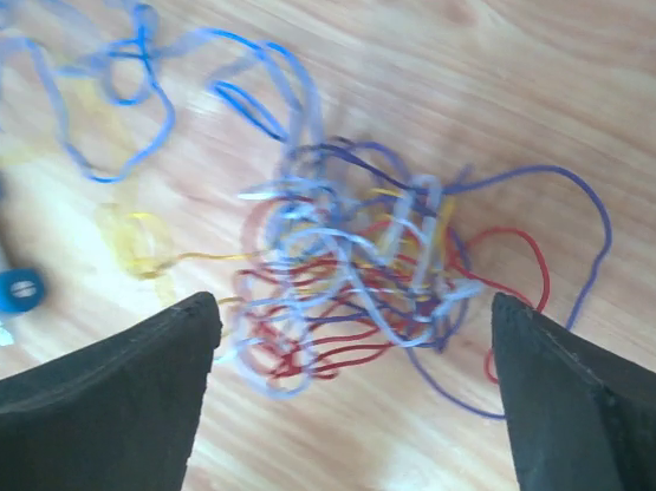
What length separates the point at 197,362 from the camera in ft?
0.447

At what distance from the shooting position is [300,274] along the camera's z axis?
23.4cm

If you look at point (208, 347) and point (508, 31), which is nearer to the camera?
point (208, 347)

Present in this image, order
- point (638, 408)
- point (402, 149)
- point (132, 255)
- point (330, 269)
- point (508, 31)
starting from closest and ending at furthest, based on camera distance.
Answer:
point (638, 408) < point (508, 31) < point (402, 149) < point (330, 269) < point (132, 255)

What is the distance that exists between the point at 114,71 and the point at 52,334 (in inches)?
7.28

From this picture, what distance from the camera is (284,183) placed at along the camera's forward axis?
0.225 m

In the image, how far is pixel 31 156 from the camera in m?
0.294

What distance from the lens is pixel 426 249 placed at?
204mm

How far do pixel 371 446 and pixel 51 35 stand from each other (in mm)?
256

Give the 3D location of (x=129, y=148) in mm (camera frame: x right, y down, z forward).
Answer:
(-97, -48, 259)

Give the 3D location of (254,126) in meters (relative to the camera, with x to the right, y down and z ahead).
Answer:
(-0.031, -0.051, 0.222)

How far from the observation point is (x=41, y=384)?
8.9 centimetres

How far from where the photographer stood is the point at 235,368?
10.85 inches

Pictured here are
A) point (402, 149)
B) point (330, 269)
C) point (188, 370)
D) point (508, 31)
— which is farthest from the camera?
point (330, 269)

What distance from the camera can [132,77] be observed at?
0.243 meters

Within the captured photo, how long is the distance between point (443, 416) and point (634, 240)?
0.112 m

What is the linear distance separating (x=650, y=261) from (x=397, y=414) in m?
0.130

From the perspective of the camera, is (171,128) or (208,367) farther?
(171,128)

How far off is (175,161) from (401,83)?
11.8cm

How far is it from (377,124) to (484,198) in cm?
5.0

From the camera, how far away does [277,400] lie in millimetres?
270

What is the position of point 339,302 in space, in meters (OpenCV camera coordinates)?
(0.006, 0.026, 0.231)

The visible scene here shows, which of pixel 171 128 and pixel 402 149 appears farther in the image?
pixel 171 128
